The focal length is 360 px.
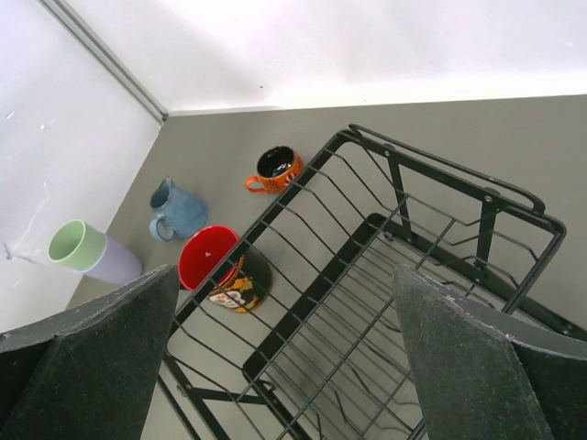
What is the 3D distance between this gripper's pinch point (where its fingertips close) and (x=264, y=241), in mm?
479

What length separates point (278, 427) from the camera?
47.0 cm

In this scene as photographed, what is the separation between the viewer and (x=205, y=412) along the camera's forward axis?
27.9 centimetres

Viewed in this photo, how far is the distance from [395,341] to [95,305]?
16.48 inches

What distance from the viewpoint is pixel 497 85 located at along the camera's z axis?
1.944 ft

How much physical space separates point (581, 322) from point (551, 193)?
6.84 inches

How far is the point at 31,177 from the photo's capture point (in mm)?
724

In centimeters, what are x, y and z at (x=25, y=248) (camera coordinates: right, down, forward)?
(-55.0, 5.3, 72.8)

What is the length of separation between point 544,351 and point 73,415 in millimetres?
96

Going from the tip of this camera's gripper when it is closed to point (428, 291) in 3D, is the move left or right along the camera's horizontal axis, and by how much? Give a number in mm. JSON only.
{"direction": "right", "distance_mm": 46}

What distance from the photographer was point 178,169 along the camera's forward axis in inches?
32.04

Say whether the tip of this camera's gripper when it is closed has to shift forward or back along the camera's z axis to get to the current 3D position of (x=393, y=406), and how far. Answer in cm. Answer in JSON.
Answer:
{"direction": "forward", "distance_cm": 27.0}

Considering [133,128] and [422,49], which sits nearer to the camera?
[422,49]

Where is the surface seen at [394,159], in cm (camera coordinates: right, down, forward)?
(9.2, -5.7, 32.5)

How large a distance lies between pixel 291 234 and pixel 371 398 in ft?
0.93

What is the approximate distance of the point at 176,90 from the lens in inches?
34.15

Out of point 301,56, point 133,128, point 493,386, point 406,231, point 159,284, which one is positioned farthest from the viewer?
point 133,128

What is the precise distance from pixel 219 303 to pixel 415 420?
30.1 cm

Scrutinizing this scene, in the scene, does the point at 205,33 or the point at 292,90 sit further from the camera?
the point at 292,90

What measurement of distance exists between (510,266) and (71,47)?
918 mm

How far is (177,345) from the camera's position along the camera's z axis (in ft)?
1.94

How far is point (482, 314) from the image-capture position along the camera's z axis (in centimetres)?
9.2

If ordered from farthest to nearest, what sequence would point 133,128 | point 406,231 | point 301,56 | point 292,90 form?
point 133,128 > point 292,90 > point 301,56 > point 406,231

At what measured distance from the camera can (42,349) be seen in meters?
0.07

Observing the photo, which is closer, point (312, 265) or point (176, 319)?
point (176, 319)

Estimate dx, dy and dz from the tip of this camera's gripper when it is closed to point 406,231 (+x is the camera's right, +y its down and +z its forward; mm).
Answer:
(152, -9, 319)

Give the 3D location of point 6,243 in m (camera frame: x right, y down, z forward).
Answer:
(-0.565, 0.040, 0.701)
